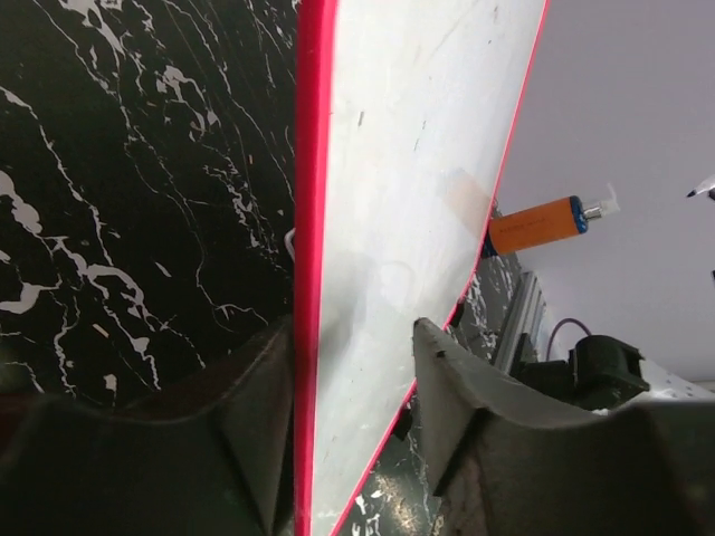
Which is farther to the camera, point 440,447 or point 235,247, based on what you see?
point 235,247

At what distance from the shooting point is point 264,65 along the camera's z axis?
32.5 centimetres

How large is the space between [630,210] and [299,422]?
0.80 meters

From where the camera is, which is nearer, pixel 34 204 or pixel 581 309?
pixel 34 204

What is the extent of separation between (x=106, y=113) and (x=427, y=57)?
0.17m

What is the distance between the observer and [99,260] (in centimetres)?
19.5

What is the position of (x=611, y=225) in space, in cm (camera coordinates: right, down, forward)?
(45.6, -8.5, 77.9)

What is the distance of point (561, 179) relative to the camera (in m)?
0.78

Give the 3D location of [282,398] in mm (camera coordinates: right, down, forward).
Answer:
(-21, 34, 118)

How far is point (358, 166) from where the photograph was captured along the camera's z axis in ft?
0.38

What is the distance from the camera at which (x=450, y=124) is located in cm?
18.6

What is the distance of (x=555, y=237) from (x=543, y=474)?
0.62 meters

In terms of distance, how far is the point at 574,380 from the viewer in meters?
0.56

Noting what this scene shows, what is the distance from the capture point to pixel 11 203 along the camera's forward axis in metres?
0.17

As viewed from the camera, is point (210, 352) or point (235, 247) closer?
point (210, 352)

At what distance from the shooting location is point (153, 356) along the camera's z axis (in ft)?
0.67

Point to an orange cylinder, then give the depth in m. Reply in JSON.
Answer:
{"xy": [537, 222], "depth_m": 0.611}

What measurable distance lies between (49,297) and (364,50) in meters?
0.16
